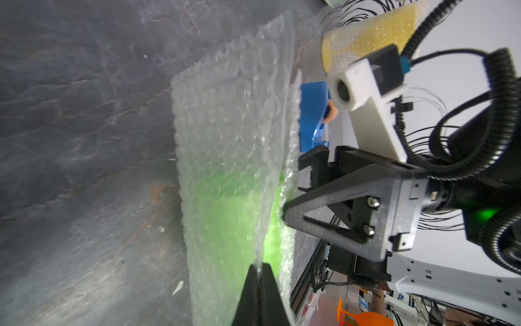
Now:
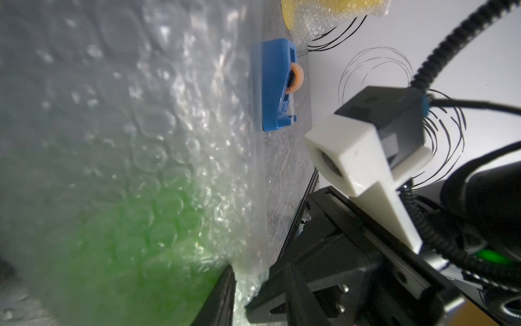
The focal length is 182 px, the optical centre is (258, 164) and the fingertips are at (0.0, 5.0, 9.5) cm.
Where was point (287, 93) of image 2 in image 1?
[323, 123]
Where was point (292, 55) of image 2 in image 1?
[329, 94]
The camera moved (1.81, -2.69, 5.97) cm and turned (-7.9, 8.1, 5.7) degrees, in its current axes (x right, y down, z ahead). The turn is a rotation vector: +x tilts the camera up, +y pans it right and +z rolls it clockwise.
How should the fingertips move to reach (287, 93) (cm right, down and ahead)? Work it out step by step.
Match in image 1: (323, 123)
Lens distortion: small
Without the rotation = (323, 123) rotated by (7.9, -8.1, -5.7) degrees = (292, 93)
Disparity in x = 292 − 287 = 5 px, too small to triangulate
Depth ≈ 27.4 cm
Right of the camera ≈ 4.3 cm
Down from the camera ≈ -10.0 cm
From the fingertips = (right, down, depth) − fingertips = (4.3, -10.0, 27.4) − (0.0, 5.0, 9.5) = (4.3, -15.0, 17.9) cm
Between the fingers? no
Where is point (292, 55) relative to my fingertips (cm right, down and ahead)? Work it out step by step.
Match in image 1: (329, 94)
Lens distortion: small
Without the rotation = (329, 94) rotated by (7.9, -8.1, -5.7) degrees = (296, 61)
Disparity in y = 61 − 55 = 6 px, too small to triangulate
Depth ≈ 26.2 cm
Right of the camera ≈ 4.9 cm
Down from the camera ≈ -14.7 cm
From the fingertips = (right, down, depth) − fingertips = (4.9, -14.7, 26.2) − (0.0, 5.0, 9.5) = (4.9, -19.7, 16.7) cm
Between the fingers? no
